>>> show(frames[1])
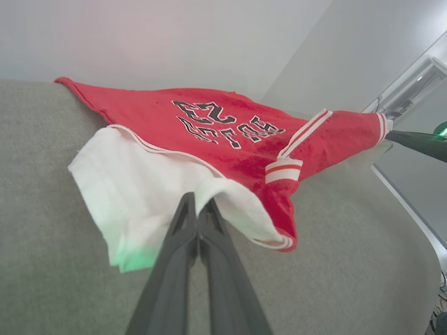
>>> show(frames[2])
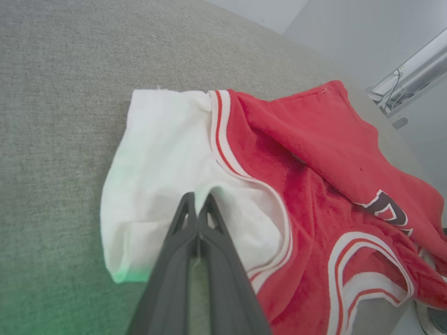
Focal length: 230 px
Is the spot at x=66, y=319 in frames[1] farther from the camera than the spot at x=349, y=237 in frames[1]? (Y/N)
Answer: N
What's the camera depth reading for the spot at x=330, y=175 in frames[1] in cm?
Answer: about 45.7 centimeters
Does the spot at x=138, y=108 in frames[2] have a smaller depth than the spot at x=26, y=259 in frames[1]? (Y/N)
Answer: Y
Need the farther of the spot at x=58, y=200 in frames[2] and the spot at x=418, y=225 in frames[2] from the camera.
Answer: the spot at x=418, y=225 in frames[2]
